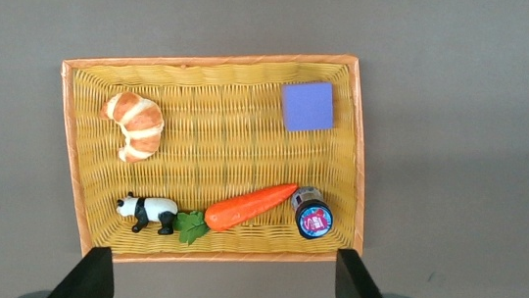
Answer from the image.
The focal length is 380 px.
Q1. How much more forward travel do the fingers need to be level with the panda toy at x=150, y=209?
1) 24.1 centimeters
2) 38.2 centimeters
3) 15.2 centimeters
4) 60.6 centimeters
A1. 2

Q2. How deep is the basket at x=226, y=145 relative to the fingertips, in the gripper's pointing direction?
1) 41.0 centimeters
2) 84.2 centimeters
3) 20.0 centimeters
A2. 1

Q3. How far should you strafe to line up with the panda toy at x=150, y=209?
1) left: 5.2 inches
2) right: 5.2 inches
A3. 1

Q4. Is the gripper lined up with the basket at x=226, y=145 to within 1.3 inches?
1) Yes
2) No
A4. 1

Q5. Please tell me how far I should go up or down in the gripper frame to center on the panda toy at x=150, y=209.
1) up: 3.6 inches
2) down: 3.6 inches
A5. 2

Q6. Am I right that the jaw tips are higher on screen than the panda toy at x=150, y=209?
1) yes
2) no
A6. 2

